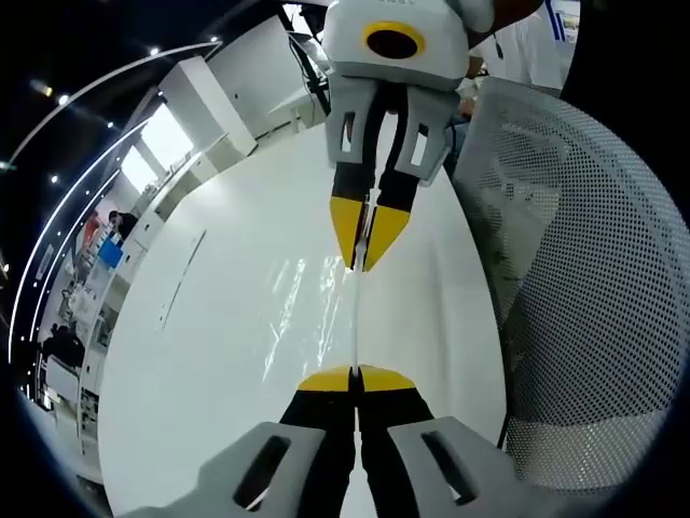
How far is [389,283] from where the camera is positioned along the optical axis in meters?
0.24

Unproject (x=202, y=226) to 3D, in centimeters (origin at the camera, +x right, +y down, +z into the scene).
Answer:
(-44.7, -10.2, 57.9)

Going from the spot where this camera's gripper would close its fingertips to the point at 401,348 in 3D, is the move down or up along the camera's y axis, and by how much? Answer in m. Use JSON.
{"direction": "down", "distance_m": 0.031}

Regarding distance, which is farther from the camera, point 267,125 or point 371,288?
point 267,125

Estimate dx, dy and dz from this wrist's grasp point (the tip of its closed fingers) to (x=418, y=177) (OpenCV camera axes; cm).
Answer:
(4.6, -10.3, 1.0)

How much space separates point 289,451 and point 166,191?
3.18 m

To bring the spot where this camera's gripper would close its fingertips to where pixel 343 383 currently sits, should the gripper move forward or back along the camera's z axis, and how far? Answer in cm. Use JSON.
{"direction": "back", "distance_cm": 3.5}

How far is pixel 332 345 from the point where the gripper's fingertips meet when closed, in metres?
0.11

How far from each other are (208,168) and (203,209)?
2.69 meters

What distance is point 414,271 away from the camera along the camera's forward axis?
0.24 metres

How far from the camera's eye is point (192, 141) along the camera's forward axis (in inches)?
123.62

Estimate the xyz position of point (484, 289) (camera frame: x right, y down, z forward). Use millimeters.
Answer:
(133, 30, 197)

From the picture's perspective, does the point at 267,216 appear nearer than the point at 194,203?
Yes

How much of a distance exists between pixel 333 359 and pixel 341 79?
0.24 metres

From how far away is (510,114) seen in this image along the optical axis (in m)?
0.16

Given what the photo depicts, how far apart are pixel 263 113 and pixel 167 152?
2254 millimetres

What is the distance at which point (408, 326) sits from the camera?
20.8 centimetres

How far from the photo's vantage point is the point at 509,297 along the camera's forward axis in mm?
190

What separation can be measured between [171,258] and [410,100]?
74.7 centimetres

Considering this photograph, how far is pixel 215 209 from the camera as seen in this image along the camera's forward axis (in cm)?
60.6

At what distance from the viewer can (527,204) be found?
6.71 inches

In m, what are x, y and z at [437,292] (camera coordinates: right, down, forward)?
(0.087, 0.033, 0.216)

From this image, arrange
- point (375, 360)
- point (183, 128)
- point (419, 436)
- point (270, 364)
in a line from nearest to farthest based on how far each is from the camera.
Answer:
point (419, 436), point (375, 360), point (270, 364), point (183, 128)

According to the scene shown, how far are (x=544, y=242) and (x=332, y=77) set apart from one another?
21.8 centimetres

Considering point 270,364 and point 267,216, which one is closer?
point 270,364

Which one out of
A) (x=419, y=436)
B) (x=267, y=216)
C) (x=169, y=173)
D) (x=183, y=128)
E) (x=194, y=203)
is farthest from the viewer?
(x=169, y=173)

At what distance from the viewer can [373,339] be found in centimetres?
21.3
